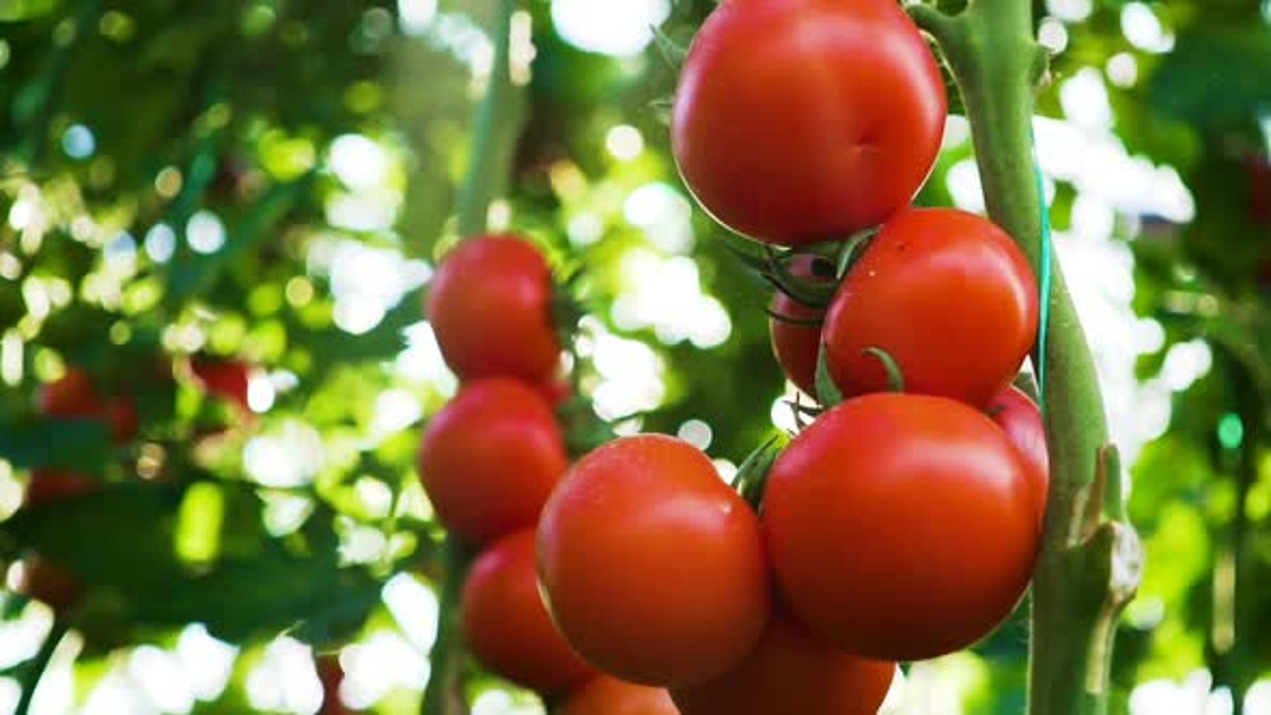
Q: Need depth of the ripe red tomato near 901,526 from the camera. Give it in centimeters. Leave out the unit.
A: 57.2
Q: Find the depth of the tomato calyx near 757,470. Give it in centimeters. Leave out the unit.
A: 63.6
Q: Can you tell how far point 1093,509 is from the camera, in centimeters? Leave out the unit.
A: 55.0
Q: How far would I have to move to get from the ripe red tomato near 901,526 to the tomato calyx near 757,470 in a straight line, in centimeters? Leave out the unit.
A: 7.3
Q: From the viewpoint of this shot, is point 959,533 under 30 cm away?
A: nope
